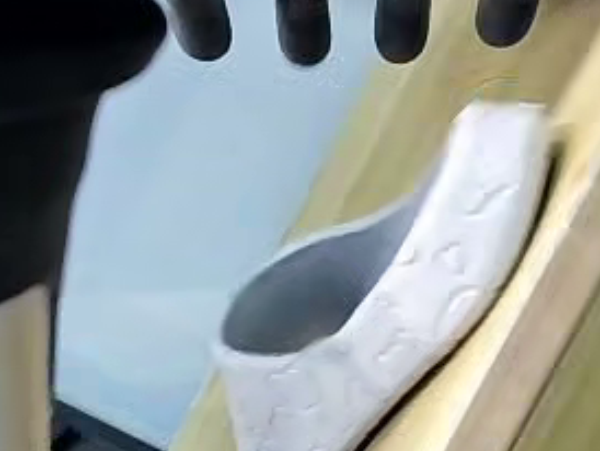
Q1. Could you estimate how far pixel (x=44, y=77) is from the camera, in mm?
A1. about 56mm

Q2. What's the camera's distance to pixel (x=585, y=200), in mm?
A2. about 171mm

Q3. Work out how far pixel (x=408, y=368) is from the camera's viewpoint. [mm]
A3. about 212mm

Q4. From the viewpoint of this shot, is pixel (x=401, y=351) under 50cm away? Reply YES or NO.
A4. YES

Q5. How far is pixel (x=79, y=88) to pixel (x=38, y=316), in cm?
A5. about 2.5cm

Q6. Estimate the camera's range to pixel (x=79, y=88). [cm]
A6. about 5.9cm

